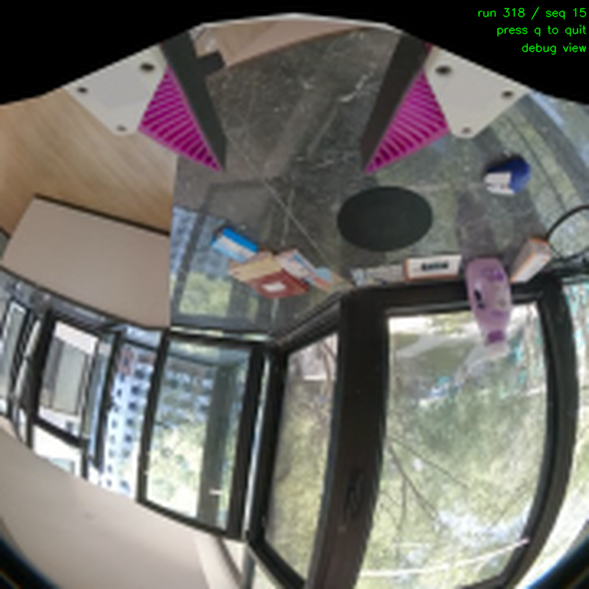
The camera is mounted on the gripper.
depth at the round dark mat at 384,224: 0.606 m
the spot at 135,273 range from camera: 1.906 m
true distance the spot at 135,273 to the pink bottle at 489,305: 2.133 m
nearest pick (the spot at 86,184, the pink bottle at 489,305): the pink bottle at 489,305
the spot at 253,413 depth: 1.343 m
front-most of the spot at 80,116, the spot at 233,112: the spot at 233,112
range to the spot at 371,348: 0.790 m
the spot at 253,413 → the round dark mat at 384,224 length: 1.132 m
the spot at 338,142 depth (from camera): 0.427 m
